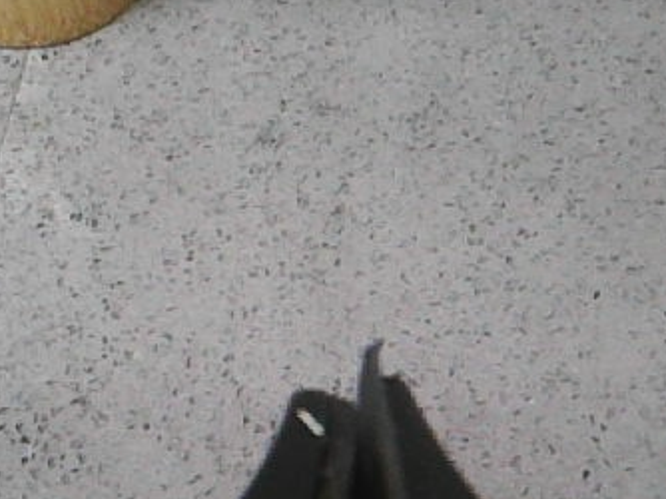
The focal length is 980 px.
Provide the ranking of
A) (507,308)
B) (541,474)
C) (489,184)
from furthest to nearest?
(489,184) > (507,308) > (541,474)

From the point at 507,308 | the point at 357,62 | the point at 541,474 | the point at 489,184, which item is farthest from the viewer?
the point at 357,62

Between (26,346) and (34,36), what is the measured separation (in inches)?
4.35

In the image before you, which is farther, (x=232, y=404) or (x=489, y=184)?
(x=489, y=184)

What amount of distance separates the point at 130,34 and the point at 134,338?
0.114 metres

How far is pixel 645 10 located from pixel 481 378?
0.156 metres

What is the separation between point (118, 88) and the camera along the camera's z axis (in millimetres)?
325

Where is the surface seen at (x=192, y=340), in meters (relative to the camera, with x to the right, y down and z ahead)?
(-0.040, 0.026, 0.281)

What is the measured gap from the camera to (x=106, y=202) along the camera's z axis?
0.303 metres

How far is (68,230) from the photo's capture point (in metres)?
0.298

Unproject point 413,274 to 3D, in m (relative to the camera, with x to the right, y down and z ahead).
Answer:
(0.024, 0.007, 0.292)

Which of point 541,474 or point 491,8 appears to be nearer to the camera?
point 541,474

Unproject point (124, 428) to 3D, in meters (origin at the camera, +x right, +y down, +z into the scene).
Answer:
(-0.056, 0.048, 0.268)

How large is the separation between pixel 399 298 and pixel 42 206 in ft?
0.370

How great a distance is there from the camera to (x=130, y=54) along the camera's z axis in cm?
33.2

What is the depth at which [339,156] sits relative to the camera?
313 millimetres

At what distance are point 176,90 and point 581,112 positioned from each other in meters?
0.135

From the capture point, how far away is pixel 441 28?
34.1 cm

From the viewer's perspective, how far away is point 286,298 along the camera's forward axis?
0.288 metres

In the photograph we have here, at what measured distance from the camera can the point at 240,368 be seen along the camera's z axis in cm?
27.7

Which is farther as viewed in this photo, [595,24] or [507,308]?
[595,24]

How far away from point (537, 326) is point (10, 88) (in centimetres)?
18.6

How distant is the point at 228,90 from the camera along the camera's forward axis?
32.5cm
